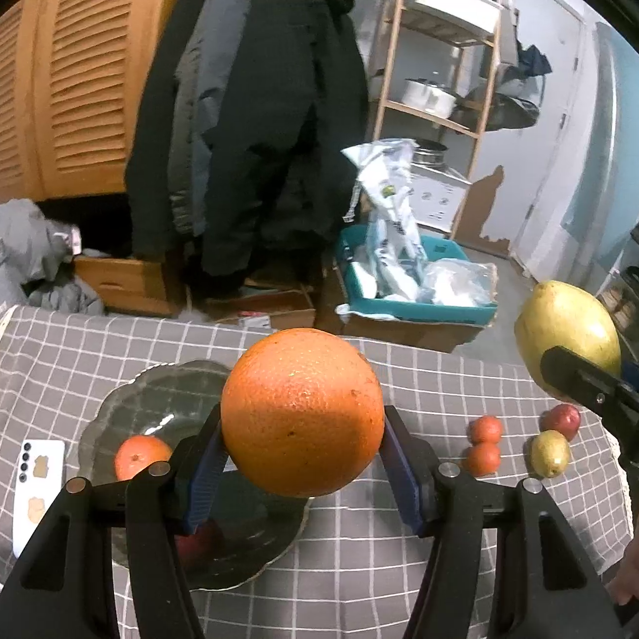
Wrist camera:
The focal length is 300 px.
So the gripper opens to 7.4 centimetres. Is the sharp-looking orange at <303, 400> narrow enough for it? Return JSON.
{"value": true}
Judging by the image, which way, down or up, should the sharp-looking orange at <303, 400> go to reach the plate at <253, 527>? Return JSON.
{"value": "down"}
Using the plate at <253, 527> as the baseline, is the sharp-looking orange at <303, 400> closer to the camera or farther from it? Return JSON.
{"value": "closer"}
